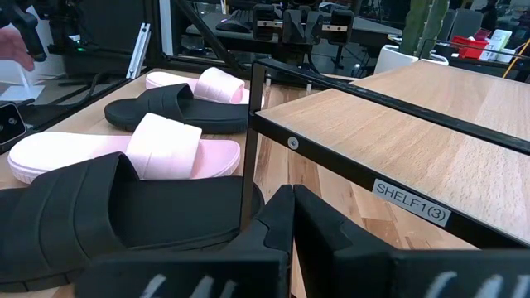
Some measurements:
My fingers reach the black slide at pixel (89,212) once I move 5.9 in left, 2.4 in down and 3.1 in forward.
Depth-wise, along the approach, the pale pink slide at pixel (166,150) lies in front of the fingers by 6.9 in.
Relative to my fingers, the pale pink slide at pixel (166,150) is on my left.
